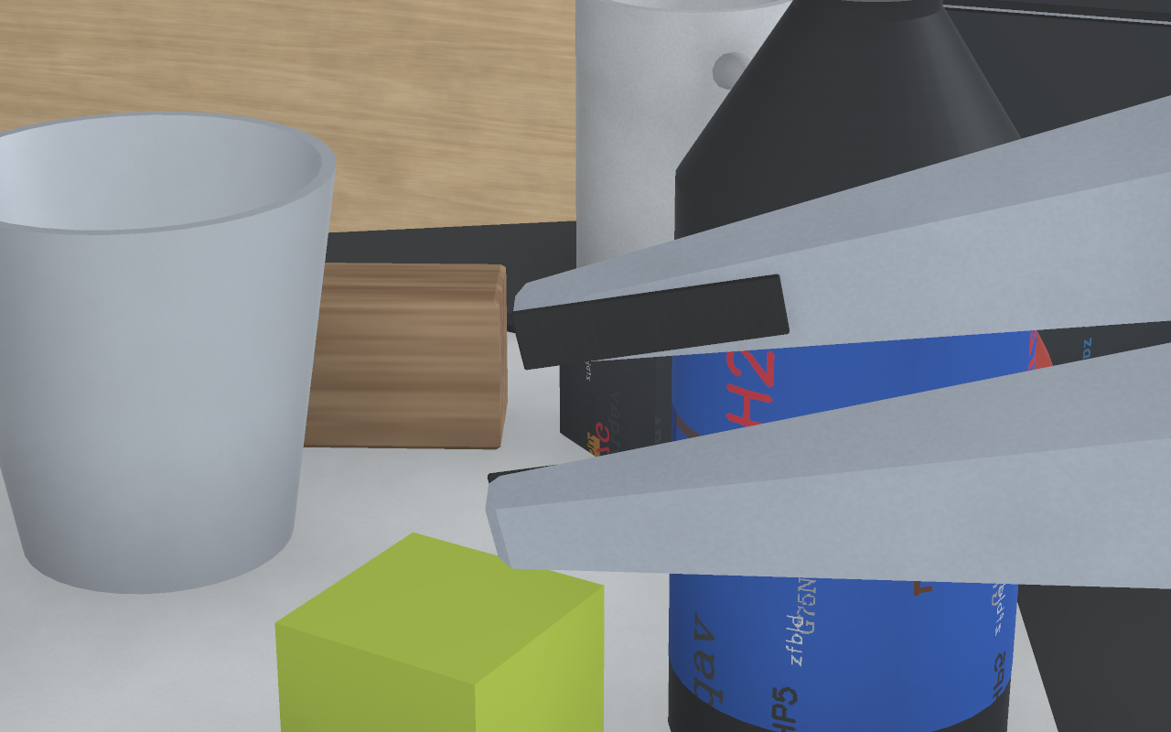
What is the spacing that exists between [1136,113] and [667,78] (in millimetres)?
328

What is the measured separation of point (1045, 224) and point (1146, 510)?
5.9 cm

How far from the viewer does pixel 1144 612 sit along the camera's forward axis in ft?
1.709

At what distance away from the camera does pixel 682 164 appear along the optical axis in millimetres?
437

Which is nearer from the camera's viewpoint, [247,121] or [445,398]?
[247,121]

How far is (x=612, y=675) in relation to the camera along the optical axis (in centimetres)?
49.5

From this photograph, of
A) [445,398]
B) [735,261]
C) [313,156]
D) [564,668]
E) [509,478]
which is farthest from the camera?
[445,398]

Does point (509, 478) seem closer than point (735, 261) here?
Yes

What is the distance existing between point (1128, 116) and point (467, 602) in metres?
0.154

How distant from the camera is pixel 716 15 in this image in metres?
0.657

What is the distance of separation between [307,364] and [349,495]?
0.168 feet

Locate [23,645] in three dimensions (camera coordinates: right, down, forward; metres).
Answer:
(-0.117, 0.058, 0.507)

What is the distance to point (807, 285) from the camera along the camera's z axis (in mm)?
342

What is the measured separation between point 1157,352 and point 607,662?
22.3 centimetres

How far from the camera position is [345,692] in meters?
0.424

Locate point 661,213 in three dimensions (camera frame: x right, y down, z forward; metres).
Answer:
(0.021, -0.043, 0.679)

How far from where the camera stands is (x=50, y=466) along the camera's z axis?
0.516 metres

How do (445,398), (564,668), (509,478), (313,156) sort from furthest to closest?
(445,398) → (313,156) → (564,668) → (509,478)

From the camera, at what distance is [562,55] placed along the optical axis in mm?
3015

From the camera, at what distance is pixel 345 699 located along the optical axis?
424 millimetres

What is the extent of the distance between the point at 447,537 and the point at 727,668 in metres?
0.122

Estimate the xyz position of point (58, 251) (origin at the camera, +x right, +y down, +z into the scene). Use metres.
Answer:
(-0.105, -0.023, 0.486)

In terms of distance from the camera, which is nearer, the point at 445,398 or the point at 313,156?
the point at 313,156
